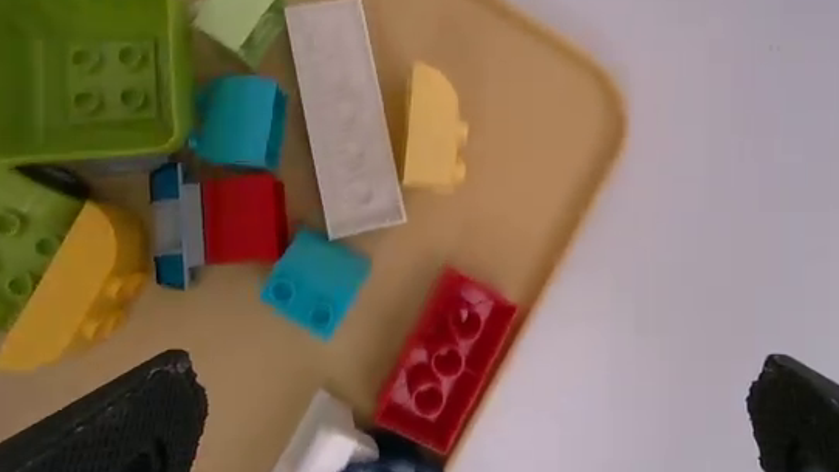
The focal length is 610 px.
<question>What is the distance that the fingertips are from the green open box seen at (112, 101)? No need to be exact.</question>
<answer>20 cm in a straight line.</answer>
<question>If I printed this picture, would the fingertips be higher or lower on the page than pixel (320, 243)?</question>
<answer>The fingertips are lower in the picture.</answer>
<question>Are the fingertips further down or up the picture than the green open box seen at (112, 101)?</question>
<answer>The fingertips are further down in the picture.</answer>
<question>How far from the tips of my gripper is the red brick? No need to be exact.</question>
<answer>The red brick is 15 cm away.</answer>
